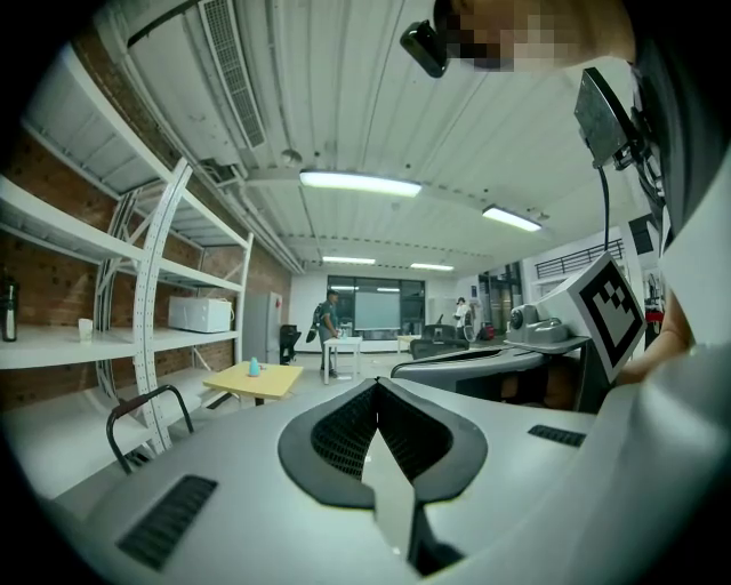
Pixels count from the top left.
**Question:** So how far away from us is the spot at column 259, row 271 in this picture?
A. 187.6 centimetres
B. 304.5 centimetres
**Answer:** B

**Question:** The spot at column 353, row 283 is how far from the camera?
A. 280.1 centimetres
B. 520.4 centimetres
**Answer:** B

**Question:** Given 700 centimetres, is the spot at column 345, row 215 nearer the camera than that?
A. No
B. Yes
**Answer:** B

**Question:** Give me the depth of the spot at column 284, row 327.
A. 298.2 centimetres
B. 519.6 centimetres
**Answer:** A

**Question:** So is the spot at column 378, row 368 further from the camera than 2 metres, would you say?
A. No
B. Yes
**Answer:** B

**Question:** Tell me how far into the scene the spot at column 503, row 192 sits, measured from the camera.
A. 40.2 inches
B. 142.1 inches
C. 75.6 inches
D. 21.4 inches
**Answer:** C

